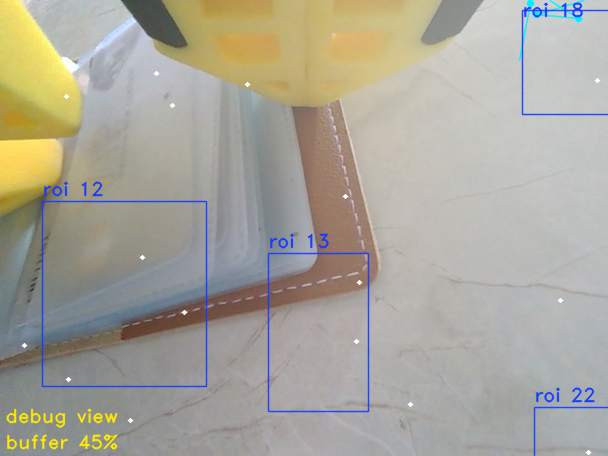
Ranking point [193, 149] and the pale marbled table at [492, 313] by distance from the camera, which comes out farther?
Point [193, 149]
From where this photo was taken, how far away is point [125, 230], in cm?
About 8.7 cm
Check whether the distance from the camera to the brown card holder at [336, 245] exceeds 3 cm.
Yes
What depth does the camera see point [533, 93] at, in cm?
About 7.9 cm
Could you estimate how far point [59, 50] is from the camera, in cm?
About 14.6 cm
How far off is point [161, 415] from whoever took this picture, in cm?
About 7.5 cm
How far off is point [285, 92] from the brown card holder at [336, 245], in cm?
About 3.5 cm
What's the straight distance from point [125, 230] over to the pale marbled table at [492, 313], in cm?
About 8.0 cm
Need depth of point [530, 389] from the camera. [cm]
About 5.9 cm
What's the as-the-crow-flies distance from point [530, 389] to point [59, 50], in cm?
About 18.7 cm
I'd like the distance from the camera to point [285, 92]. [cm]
About 8.1 cm
